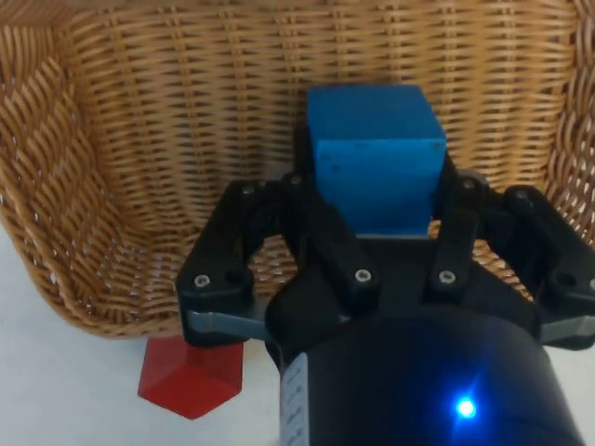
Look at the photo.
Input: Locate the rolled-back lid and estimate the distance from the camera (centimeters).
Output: rolled-back lid not visible
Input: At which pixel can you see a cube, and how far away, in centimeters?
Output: <374, 151>, 18.9 cm
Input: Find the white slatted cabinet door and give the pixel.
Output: white slatted cabinet door not found
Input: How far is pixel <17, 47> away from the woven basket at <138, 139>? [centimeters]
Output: 7.2
